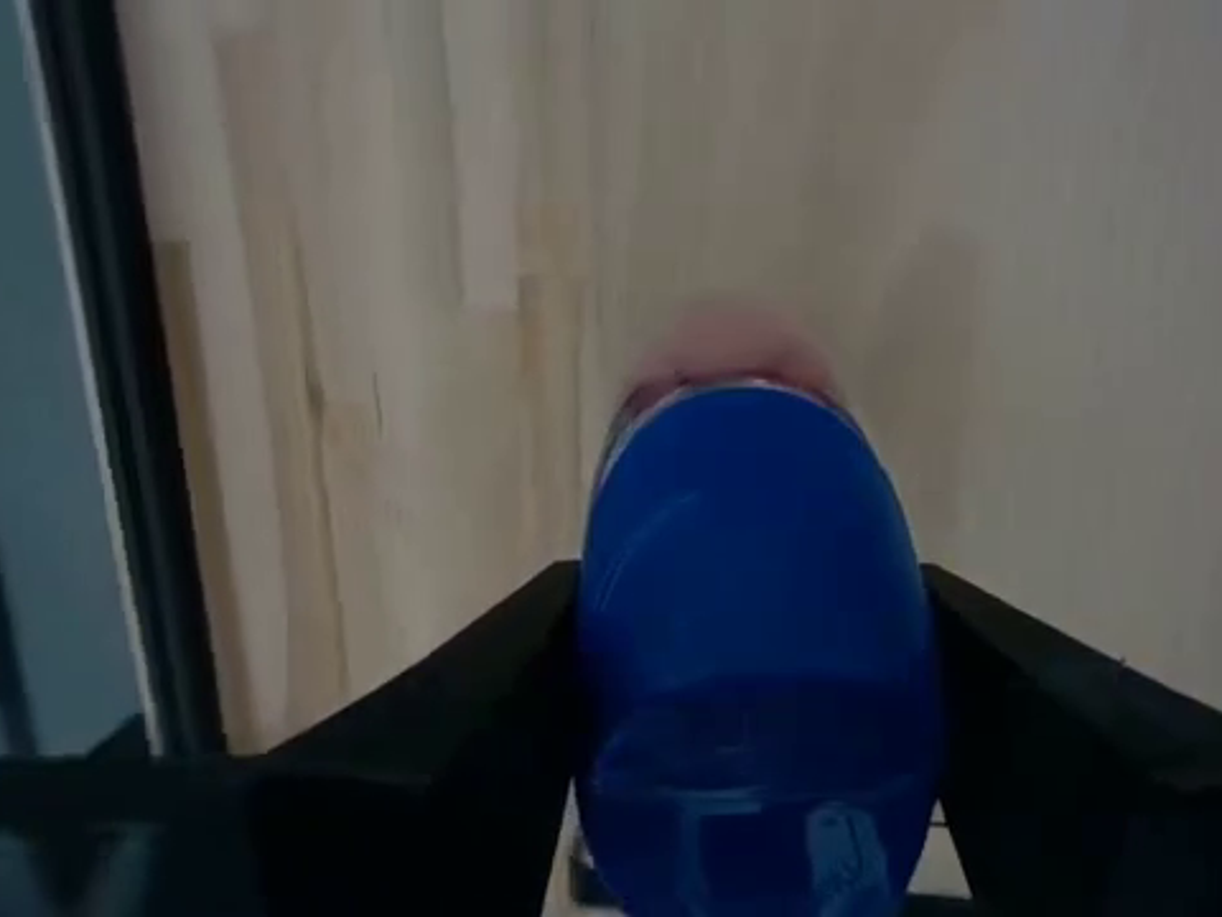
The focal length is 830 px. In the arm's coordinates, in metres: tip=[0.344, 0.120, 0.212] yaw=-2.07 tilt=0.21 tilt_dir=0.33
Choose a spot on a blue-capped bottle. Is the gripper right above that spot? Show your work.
Blue-capped bottle: pixel (749, 635)
Spot straight below the gripper: (756, 611)
Gap right in the image ≈ 0.001 m
Gap up in the image ≈ 0.009 m, after correcting for the viewing angle (in raw pixels, the point is below the landing spot)
Image right, in the arm's axes = (cos(yaw), sin(yaw)) = (cos(-2.07), sin(-2.07)) = (-0.479, -0.878)
Image up, in the arm's axes = (-sin(yaw), cos(yaw)) = (0.878, -0.479)
Move = gap right * image right + gap up * image up = 0.001 * (-0.479, -0.878) + 0.009 * (0.878, -0.479) = (0.007, -0.005) m
Target = tip + move = (0.344, 0.120) + (0.007, -0.005) = (0.351, 0.115) m
Length of the move = sqrt(0.007^2 + (-0.005)^2) = 0.009 m
Lined up (within 0.02 m)? 0.009 < 0.02, so yes
